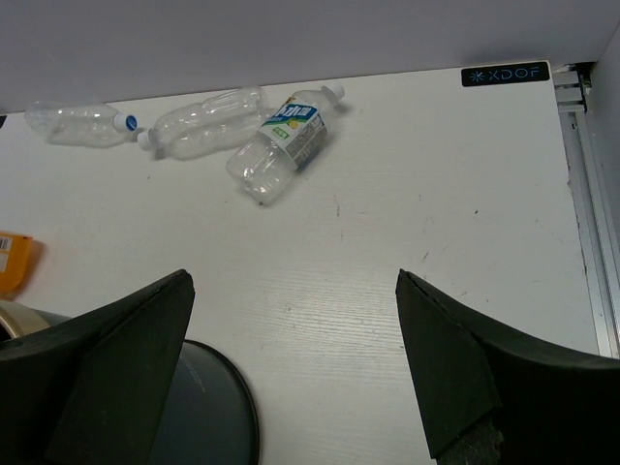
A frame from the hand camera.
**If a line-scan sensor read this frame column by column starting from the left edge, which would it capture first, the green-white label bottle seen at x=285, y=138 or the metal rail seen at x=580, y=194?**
the green-white label bottle

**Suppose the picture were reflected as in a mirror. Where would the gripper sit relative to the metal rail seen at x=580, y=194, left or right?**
right

